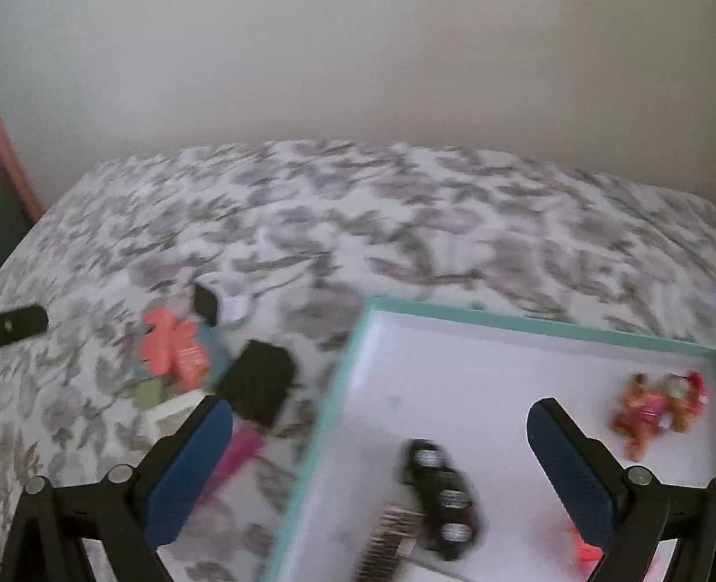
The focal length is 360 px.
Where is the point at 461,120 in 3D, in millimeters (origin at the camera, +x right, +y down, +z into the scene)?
(141, -239, 442)

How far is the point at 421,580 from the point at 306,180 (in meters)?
0.414

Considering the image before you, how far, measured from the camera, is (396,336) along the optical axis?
0.853 feet

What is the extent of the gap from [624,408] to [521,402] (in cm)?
7.4

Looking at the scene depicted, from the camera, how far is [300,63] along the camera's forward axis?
44.7cm

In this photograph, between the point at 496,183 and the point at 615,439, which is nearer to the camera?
the point at 615,439

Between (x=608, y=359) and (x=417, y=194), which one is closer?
(x=608, y=359)

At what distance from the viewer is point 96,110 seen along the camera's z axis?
1.993ft

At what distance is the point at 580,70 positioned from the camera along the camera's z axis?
12.81 inches

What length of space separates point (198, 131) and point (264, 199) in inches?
12.70

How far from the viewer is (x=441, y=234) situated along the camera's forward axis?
12.30 inches

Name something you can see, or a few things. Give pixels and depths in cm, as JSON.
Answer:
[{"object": "black block", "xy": [261, 385], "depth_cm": 22.3}, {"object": "floral bedspread", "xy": [371, 211], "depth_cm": 36.2}, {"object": "brown comb", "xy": [373, 564], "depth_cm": 15.0}, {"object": "black toy car", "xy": [443, 500], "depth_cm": 15.6}, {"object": "teal-rimmed white box", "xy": [353, 350], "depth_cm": 23.3}]

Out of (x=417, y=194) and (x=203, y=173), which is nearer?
(x=417, y=194)

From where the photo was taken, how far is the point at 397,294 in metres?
0.287

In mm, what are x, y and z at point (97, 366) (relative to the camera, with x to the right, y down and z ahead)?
(-264, 75, 283)

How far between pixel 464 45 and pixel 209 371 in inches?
18.28

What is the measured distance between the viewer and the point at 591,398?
20.1cm

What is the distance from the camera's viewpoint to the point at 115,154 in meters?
0.692
